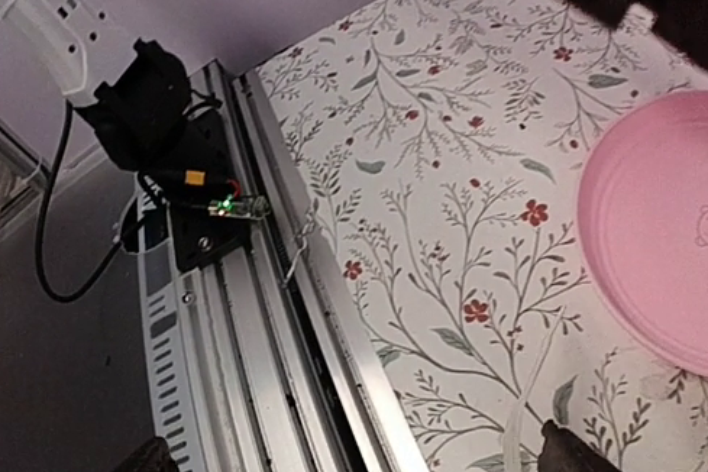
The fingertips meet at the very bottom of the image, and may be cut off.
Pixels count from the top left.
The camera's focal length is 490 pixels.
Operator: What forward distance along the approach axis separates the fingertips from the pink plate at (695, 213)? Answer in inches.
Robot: 6.5 in
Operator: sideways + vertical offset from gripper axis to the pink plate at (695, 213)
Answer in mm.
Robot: right 210 mm, down 22 mm
